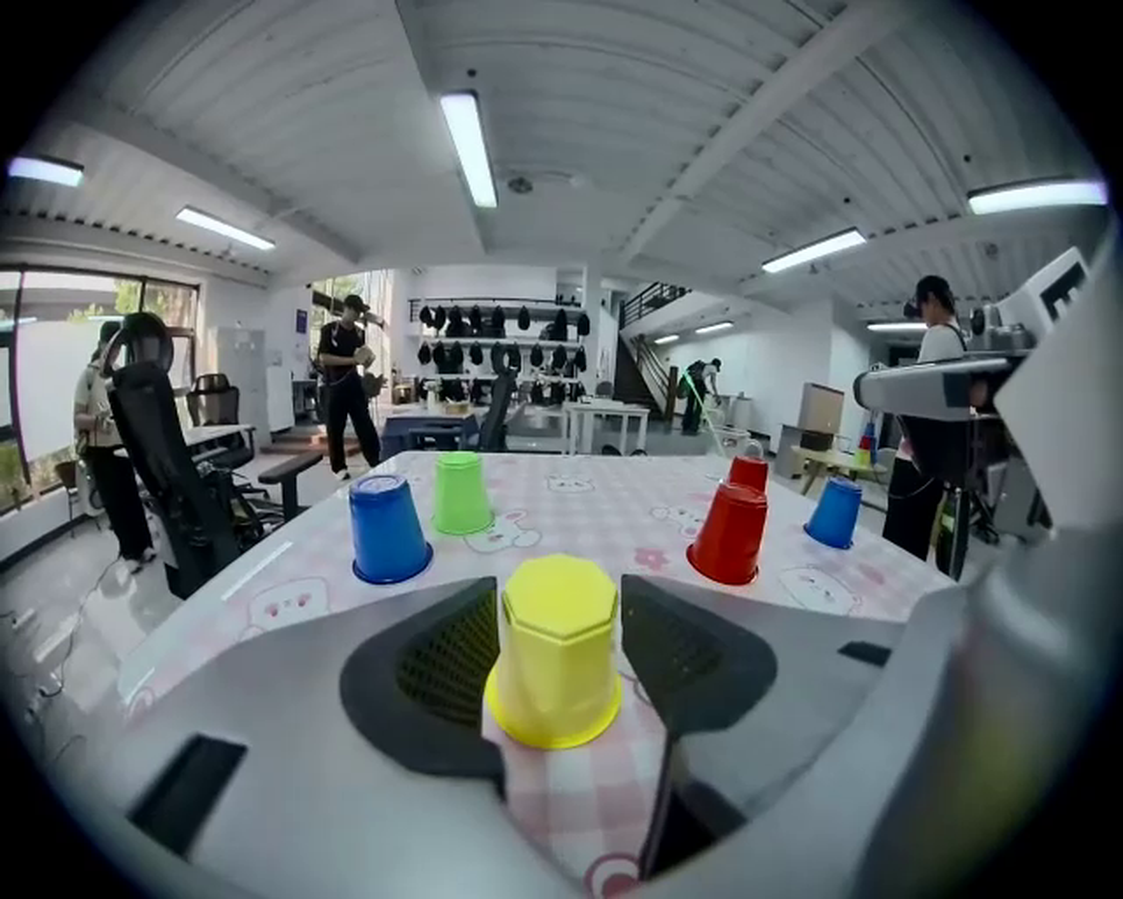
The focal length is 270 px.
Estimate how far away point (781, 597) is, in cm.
17.6
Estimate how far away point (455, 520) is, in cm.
26.5
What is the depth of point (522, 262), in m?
3.142
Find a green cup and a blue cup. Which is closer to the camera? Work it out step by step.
Green cup: at (462, 494), depth: about 26.3 cm
Blue cup: at (392, 550), depth: about 18.8 cm
Compare the depths: 18.8 < 26.3
Closer: blue cup
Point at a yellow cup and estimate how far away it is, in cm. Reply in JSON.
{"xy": [551, 690], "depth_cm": 7.8}
